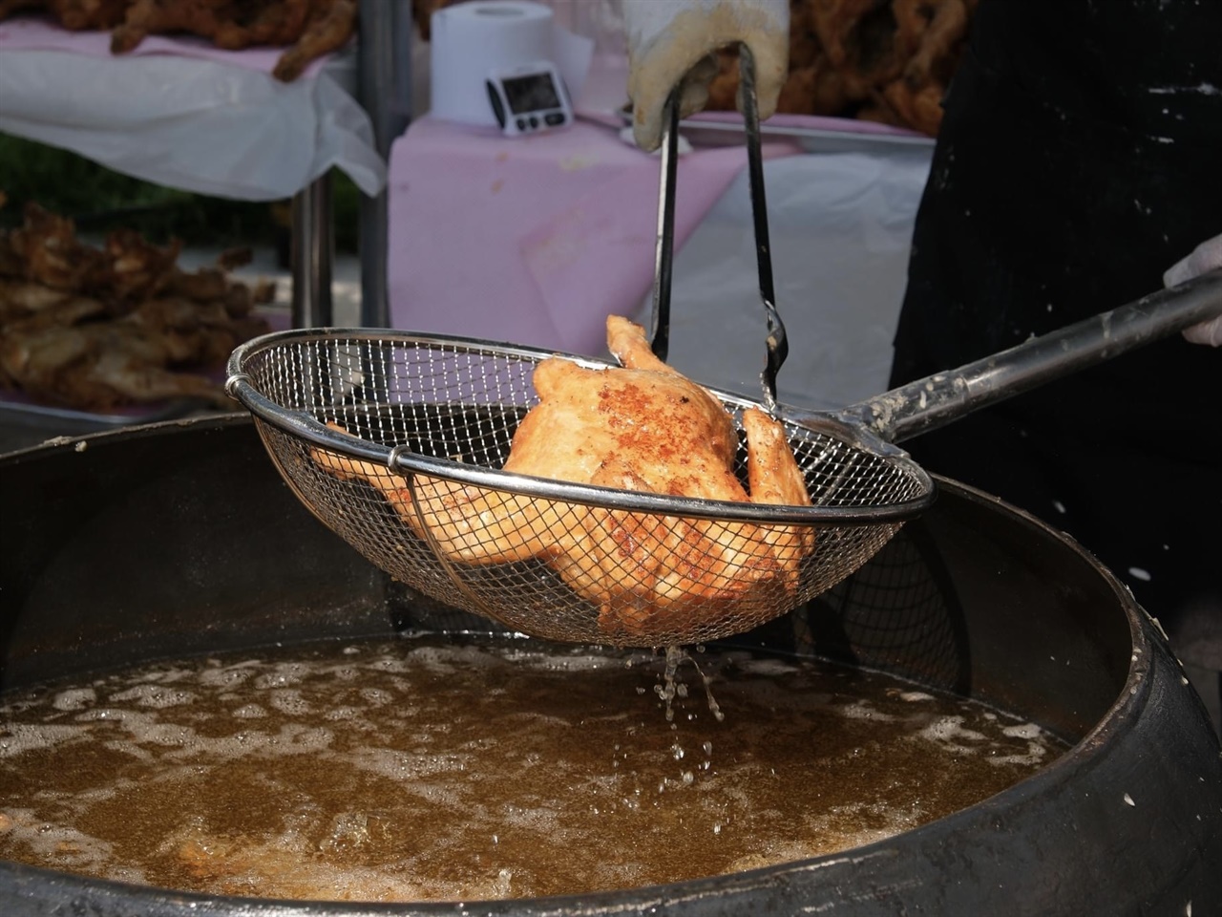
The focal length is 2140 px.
<question>Is the breadth of the digital timer at <529, 99> smaller than 0.04 meters?</question>
<answer>No</answer>
